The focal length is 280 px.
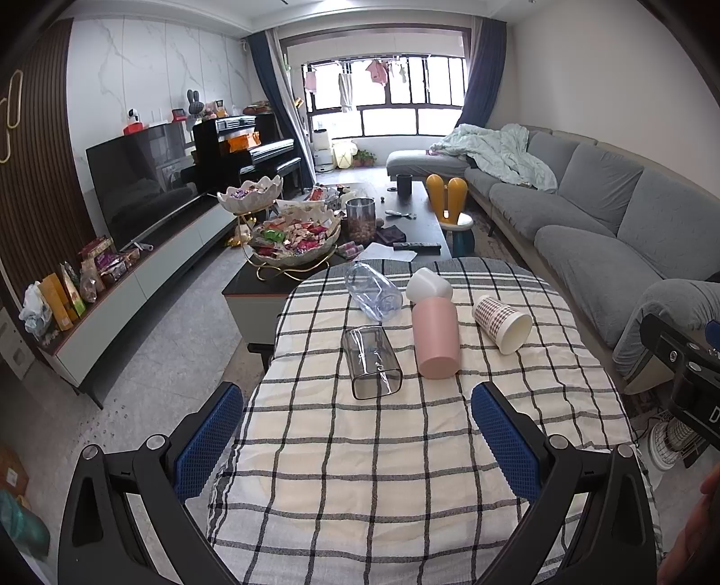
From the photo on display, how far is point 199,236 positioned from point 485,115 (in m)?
3.281

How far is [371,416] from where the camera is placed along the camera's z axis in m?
0.340

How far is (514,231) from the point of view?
1.345 m

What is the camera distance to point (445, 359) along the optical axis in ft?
1.131

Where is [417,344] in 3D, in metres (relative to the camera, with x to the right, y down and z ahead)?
(0.087, 0.056, 0.382)

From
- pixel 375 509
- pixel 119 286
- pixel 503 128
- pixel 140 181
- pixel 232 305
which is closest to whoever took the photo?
pixel 375 509

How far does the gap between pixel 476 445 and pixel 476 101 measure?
354.1 centimetres

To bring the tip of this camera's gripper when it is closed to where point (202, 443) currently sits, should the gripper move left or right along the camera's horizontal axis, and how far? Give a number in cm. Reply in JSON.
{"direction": "left", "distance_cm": 4.9}

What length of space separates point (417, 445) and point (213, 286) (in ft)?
5.489

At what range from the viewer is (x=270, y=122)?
2761 millimetres

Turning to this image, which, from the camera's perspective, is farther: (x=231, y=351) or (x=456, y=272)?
(x=231, y=351)

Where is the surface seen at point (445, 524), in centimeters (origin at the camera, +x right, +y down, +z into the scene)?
(9.6, 23.4, 21.5)

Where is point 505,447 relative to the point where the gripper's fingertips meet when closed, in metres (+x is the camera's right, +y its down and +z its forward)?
(0.051, 0.013, -0.056)

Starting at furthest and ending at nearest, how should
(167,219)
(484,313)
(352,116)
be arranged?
(352,116) > (167,219) > (484,313)

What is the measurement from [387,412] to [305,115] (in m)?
4.718

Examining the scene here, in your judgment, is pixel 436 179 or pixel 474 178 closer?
pixel 436 179

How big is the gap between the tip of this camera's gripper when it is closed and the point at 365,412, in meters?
0.242

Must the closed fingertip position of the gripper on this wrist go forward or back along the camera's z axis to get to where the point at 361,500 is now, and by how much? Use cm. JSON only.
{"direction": "forward", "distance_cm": 12.0}

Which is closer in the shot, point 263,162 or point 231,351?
point 231,351

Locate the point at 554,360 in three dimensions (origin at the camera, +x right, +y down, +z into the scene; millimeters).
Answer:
(328, 91, 366)

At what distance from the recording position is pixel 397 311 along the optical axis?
1.569 feet

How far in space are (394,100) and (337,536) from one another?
16.190 feet

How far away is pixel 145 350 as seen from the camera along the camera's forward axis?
1171mm

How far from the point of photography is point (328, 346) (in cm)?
44.9

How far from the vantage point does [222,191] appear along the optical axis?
213.5 centimetres

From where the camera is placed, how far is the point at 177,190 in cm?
175.5

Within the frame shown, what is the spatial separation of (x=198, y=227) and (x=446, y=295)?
1832 millimetres
